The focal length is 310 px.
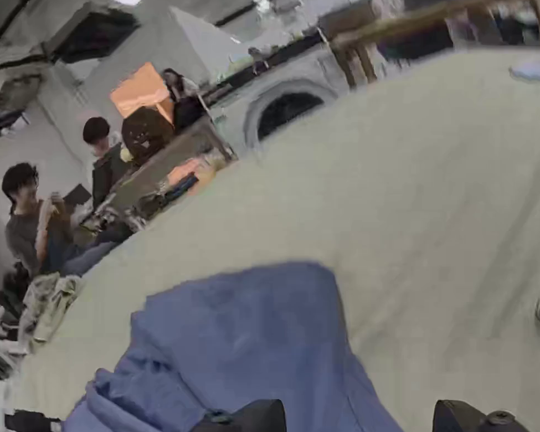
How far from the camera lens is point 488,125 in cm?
31.6

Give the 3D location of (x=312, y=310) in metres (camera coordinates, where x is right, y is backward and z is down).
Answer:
(0.030, -0.221, 0.069)

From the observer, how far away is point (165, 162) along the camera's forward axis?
155.5 centimetres

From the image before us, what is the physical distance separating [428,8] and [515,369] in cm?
148.7

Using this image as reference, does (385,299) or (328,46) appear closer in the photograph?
(385,299)

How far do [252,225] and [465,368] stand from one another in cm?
35.6

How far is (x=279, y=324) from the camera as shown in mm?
225

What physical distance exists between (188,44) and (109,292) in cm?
604.8

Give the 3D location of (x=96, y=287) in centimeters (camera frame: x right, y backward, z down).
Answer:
(-53.9, -86.9, 18.7)

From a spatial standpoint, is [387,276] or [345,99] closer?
[387,276]

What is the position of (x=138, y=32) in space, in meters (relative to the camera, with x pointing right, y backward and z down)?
(-2.742, -5.318, -3.538)

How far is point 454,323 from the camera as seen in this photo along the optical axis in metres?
0.155

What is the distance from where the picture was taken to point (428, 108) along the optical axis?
46.4cm

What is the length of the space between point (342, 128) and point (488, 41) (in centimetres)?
188.6

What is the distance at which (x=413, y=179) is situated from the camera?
308 millimetres

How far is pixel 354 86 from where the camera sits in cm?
131.0

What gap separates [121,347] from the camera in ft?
1.369

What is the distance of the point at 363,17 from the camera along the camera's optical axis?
1470 mm

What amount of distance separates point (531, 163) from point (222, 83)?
4.261ft

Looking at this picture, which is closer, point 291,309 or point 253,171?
point 291,309

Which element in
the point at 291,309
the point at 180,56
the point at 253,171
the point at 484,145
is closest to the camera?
the point at 291,309

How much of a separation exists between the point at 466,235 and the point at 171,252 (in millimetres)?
523

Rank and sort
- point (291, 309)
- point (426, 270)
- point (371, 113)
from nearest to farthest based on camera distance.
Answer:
point (426, 270)
point (291, 309)
point (371, 113)
